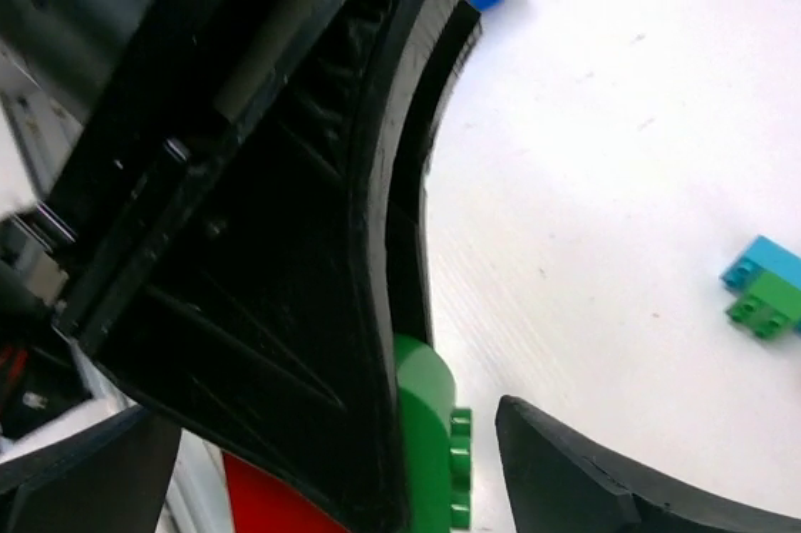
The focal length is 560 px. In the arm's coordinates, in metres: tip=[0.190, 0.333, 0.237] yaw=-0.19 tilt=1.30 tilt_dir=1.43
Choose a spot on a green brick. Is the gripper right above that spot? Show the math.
Green brick: at (767, 309)
Spot straight below the gripper: (335, 409)
Error right in the picture ≈ 0.220 m
Error up in the picture ≈ 0.109 m
Picture right, in the arm's axes = (cos(yaw), sin(yaw)) = (cos(-0.19), sin(-0.19)) = (0.982, -0.189)
Picture up, in the arm's axes = (-sin(yaw), cos(yaw)) = (0.189, 0.982)
Move = error right · picture right + error up · picture up = 0.220 · (0.982, -0.189) + 0.109 · (0.189, 0.982) = (0.237, 0.065) m
Target = tip + move = (0.190, 0.333) + (0.237, 0.065) = (0.427, 0.398) m
Length of the move = √(0.237² + 0.065²) = 0.246 m
Lined up (within 0.02 m)? 0.246 ≥ 0.02, so no
